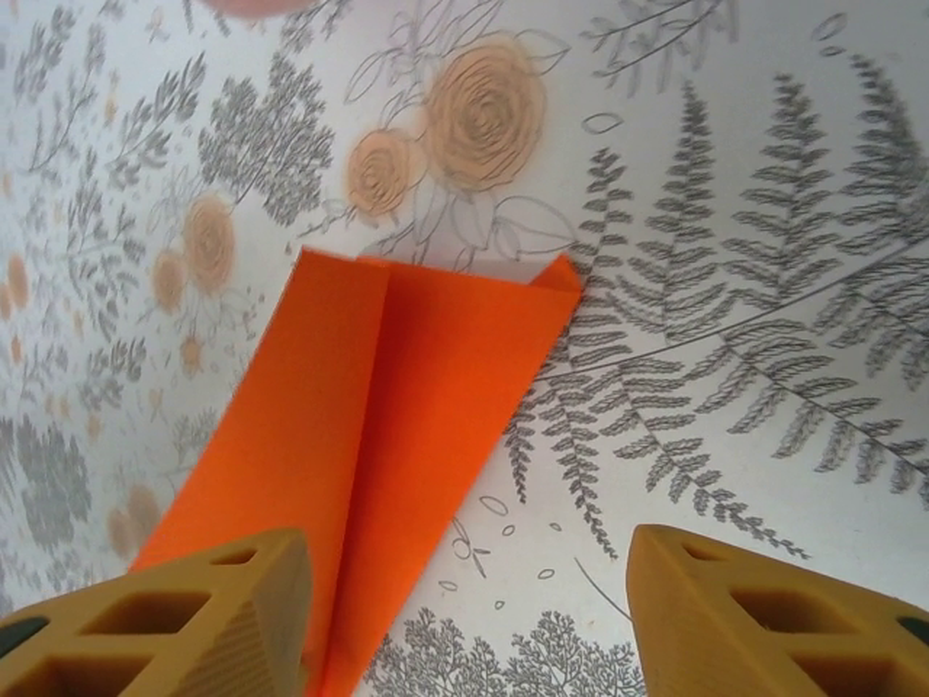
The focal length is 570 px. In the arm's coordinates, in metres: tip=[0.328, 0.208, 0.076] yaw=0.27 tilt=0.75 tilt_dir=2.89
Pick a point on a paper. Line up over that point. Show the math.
Paper: at (392, 420)
Where the gripper would land: (625, 463)
Gap right in the picture: about -0.071 m
Gap up in the picture: about 0.002 m
Picture right, in the arm's axes = (cos(yaw), sin(yaw)) = (cos(0.27), sin(0.27)) = (0.964, 0.267)
Picture up, in the arm's axes = (-sin(yaw), cos(yaw)) = (-0.267, 0.964)
Move = gap right * picture right + gap up * picture up = -0.071 * (0.964, 0.267) + 0.002 * (-0.267, 0.964) = (-0.069, -0.017) m
New position = tip + move = (0.328, 0.208) + (-0.069, -0.017) = (0.259, 0.191) m
Length of the move = sqrt((-0.069)^2 + (-0.017)^2) = 0.071 m
Lined up already (within 0.02 m)? 0.071 >= 0.02, so no
